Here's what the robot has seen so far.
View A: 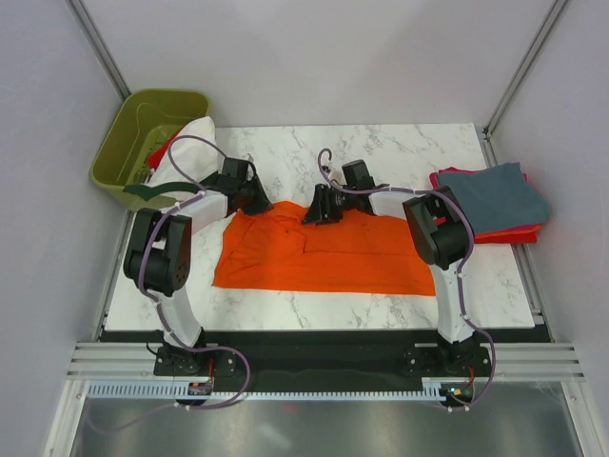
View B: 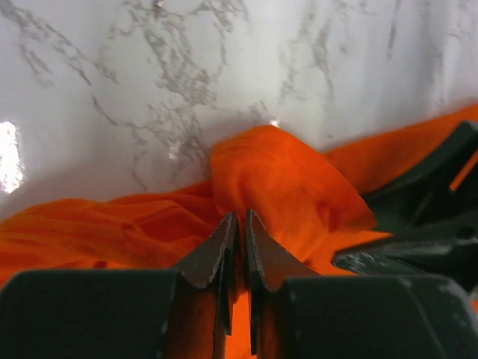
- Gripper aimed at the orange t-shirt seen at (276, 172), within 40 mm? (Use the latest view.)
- yep
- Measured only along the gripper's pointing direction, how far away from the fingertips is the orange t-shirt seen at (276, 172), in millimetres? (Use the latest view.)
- around 36 mm
